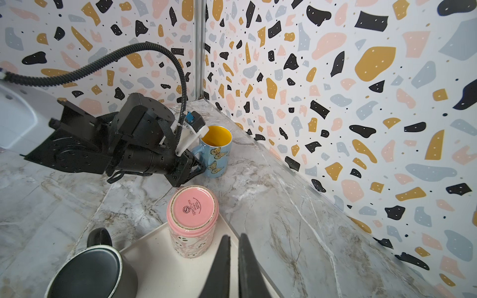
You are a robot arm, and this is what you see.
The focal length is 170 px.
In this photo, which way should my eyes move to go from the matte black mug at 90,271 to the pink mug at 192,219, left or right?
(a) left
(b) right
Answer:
b
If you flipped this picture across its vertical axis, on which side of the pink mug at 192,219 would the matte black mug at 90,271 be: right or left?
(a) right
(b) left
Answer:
a
